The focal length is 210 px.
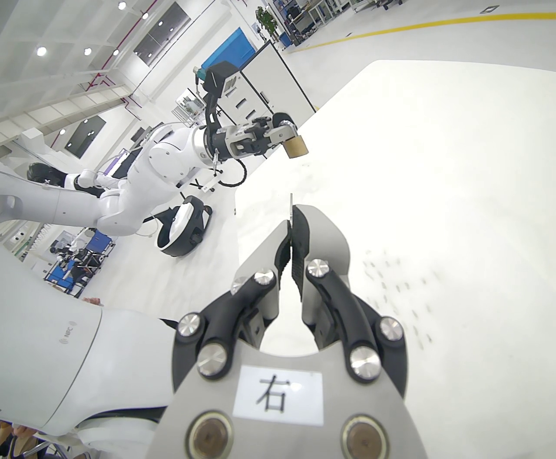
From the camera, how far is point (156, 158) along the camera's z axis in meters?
0.39

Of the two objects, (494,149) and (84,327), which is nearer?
(494,149)

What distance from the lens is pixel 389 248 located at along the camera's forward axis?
258 mm

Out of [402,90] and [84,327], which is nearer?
[84,327]

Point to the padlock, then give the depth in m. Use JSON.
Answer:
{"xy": [297, 147], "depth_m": 0.367}

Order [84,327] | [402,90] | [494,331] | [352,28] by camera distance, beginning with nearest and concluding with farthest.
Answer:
[494,331] → [84,327] → [402,90] → [352,28]

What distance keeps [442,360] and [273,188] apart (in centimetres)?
46.3

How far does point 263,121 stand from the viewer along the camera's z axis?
0.38m

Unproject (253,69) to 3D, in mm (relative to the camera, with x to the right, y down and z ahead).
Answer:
(-251, -1246, 1697)

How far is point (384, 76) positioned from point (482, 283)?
51.1cm

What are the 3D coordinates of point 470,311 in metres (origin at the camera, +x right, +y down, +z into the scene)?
(0.165, 0.083, 0.176)

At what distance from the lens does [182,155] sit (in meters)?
0.39

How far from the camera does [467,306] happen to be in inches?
7.04

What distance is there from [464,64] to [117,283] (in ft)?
15.54

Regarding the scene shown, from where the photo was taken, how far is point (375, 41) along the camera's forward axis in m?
2.64

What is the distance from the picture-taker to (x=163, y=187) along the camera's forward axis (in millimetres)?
436

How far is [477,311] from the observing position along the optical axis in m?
0.17

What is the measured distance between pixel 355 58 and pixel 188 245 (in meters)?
3.23
